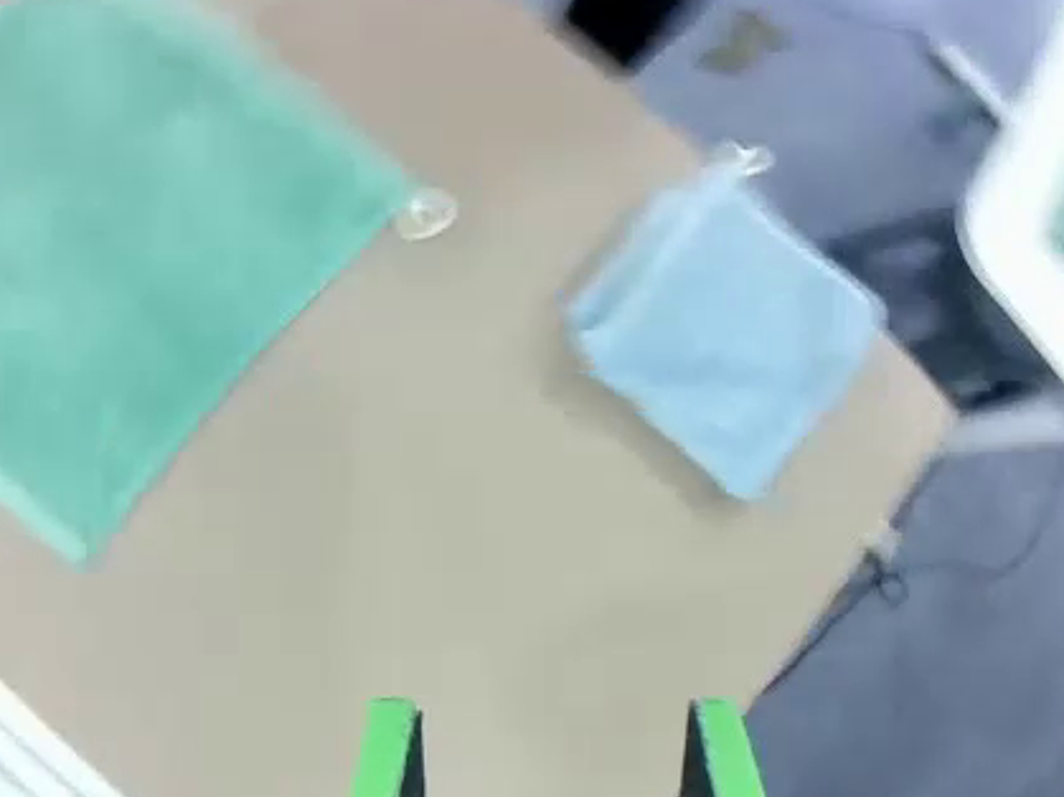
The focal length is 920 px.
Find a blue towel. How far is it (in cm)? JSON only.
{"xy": [717, 321], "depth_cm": 59.8}
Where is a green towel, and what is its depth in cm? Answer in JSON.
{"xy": [102, 211], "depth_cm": 53.9}
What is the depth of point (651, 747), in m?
0.608
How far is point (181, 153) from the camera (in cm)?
55.0
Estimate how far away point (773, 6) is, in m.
1.618
